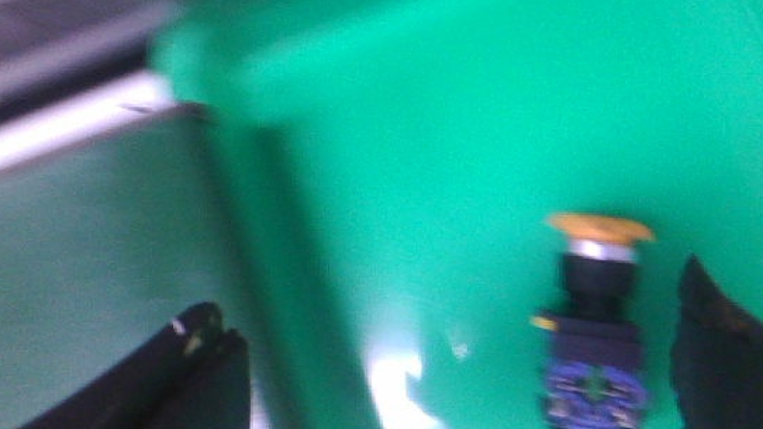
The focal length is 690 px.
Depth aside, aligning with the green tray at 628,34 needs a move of 2.9 inches right and 0.7 inches up.
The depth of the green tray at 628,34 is 11.5 inches.
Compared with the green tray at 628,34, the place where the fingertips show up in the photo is lower.
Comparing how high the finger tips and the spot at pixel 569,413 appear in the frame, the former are higher.
